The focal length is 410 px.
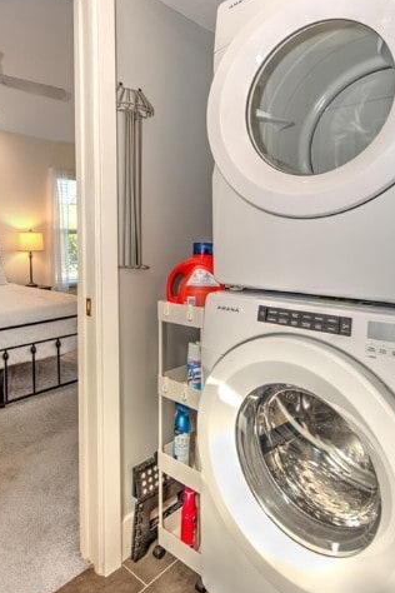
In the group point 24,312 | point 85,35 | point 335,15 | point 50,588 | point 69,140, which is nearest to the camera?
point 335,15

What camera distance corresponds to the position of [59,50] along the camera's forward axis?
113 inches

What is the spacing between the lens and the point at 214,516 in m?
1.31

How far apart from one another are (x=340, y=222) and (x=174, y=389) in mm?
821

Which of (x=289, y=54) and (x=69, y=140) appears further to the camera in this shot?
(x=69, y=140)

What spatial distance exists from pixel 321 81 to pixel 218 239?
0.55 meters

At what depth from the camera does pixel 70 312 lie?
10.8ft

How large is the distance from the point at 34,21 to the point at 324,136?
7.83 ft

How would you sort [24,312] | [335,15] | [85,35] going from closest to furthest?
[335,15] < [85,35] < [24,312]

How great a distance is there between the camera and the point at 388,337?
34.5 inches

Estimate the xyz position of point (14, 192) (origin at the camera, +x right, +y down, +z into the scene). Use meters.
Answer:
(-2.30, -1.32, 4.95)

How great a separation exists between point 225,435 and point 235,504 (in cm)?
17

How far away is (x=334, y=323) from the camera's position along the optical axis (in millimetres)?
948

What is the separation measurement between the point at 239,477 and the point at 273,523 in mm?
127

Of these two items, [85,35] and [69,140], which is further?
[69,140]

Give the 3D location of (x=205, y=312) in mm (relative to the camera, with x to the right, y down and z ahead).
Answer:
(22, 34, 1212)

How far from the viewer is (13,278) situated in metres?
5.13

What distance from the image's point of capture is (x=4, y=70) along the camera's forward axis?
3.19 metres

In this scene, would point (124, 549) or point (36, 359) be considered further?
point (36, 359)

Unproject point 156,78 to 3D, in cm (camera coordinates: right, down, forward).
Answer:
(-16, -87, 152)

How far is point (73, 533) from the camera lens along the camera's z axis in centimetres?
179

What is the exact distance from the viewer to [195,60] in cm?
169

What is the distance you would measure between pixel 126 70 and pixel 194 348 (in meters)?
1.03
